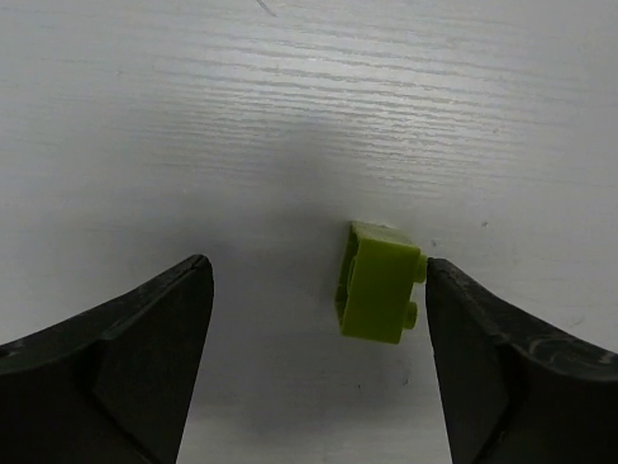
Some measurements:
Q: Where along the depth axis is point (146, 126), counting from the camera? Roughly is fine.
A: About 7 inches
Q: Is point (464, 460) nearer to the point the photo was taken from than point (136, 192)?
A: Yes
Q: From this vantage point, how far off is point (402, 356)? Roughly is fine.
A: About 7 inches
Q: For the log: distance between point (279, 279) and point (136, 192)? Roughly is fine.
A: About 2 inches
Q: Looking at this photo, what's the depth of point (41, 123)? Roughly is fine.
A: About 7 inches
